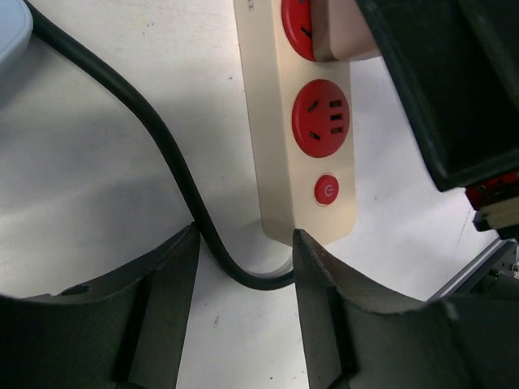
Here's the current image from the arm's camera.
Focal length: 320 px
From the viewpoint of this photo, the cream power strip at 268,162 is 16.1 centimetres away.
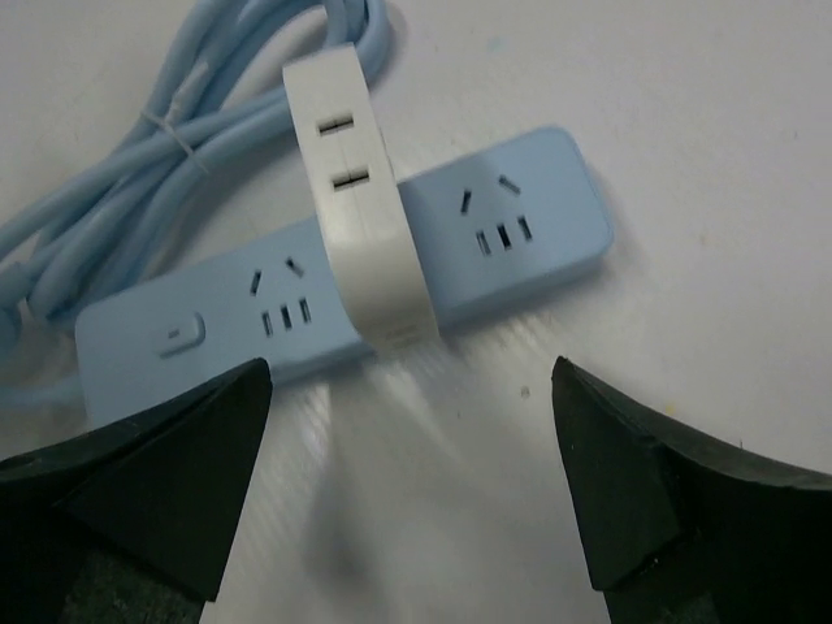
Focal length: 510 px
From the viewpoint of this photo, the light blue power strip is 14.7 centimetres away.
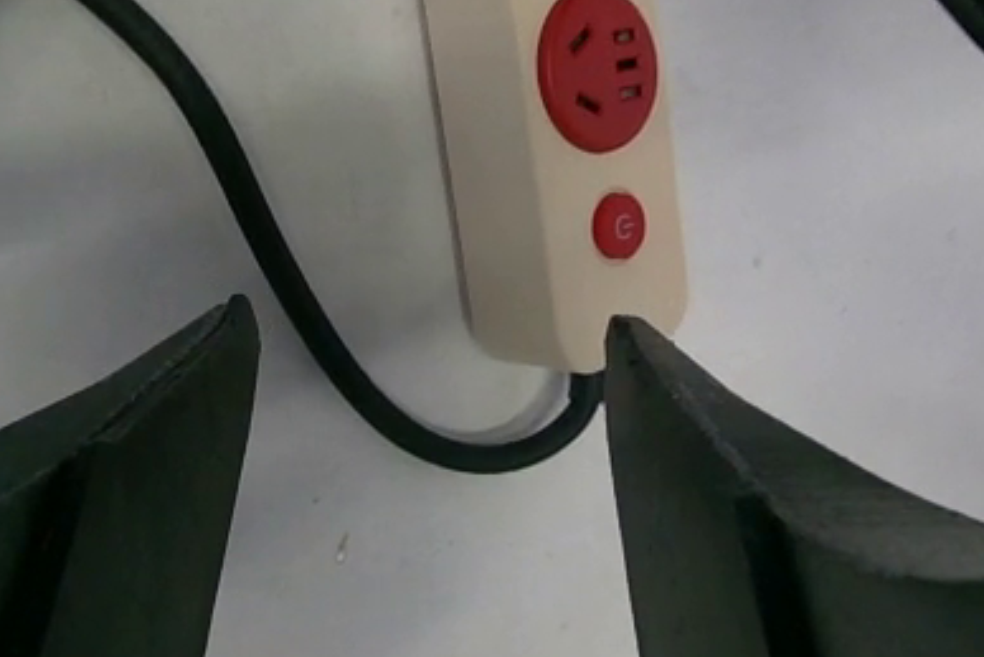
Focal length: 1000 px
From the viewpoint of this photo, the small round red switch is 22.3 centimetres away.
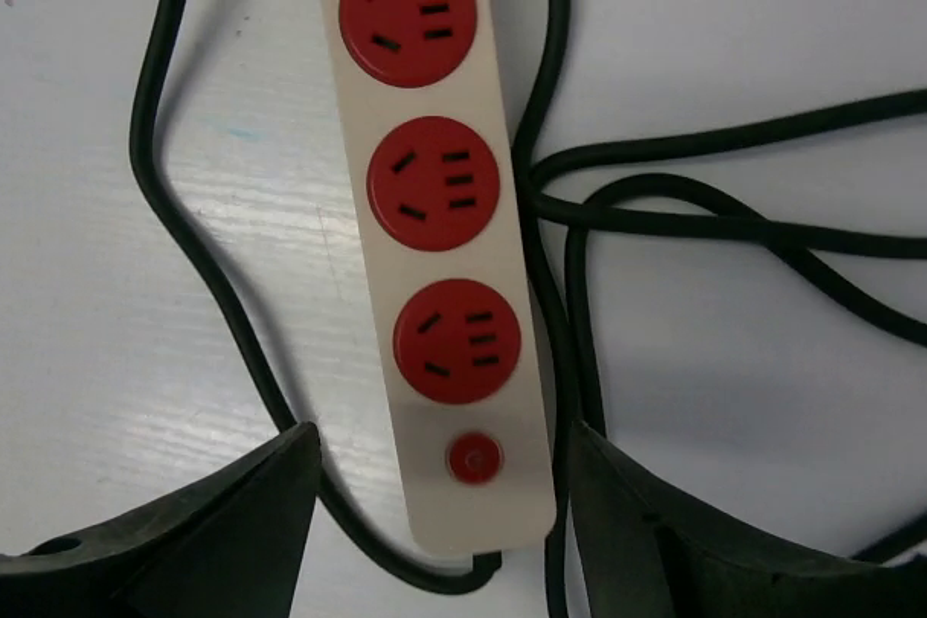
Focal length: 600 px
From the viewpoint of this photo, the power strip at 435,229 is 16.6 centimetres away.
